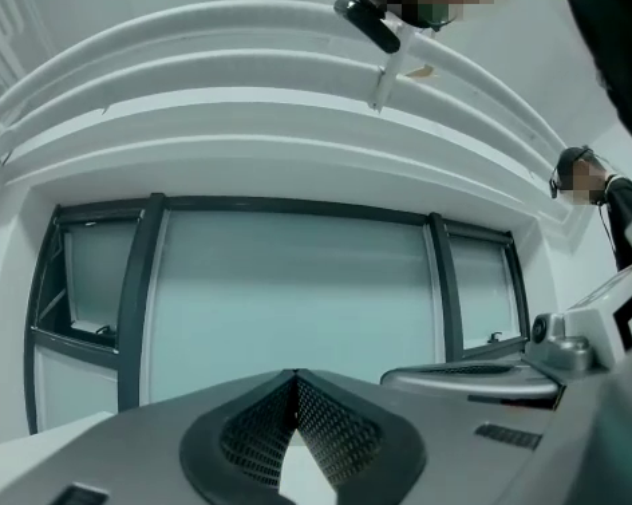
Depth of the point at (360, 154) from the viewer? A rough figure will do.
0.91 m
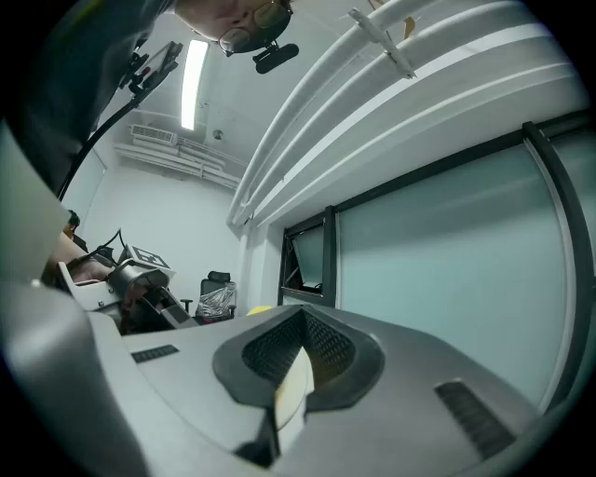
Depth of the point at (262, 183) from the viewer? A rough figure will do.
1.33 m
